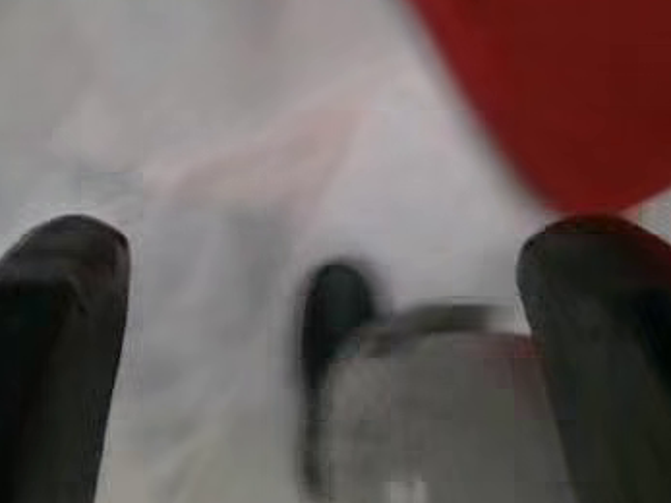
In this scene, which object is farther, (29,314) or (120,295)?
(120,295)

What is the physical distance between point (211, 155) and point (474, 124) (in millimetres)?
211

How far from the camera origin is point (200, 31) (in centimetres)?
61.0

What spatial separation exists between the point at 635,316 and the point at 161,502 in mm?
615

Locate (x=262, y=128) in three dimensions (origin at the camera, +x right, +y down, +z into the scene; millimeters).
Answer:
(-60, -98, 619)

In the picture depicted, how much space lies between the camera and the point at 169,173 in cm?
61.7

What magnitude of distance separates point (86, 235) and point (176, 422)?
569 millimetres

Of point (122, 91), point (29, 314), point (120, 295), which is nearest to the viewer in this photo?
point (29, 314)

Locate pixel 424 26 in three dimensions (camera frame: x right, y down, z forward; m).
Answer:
(0.069, -0.177, 0.611)

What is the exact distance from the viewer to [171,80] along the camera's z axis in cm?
61.1

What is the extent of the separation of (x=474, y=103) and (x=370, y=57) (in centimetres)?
9.0

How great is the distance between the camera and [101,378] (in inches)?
3.44

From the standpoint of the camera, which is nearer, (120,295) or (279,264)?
(120,295)

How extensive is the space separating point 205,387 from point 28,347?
1.904ft

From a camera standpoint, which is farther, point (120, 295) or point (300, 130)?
point (300, 130)

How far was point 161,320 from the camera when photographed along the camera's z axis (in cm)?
62.5

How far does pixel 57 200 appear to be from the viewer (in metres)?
0.613

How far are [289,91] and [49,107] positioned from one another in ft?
0.635

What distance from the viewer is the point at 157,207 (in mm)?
618

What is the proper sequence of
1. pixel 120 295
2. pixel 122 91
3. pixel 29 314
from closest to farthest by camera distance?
pixel 29 314
pixel 120 295
pixel 122 91

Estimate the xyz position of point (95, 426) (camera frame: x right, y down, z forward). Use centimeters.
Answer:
(-2.7, 1.9, 8.6)

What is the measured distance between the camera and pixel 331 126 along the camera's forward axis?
0.622 metres

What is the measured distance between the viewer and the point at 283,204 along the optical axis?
0.624 m
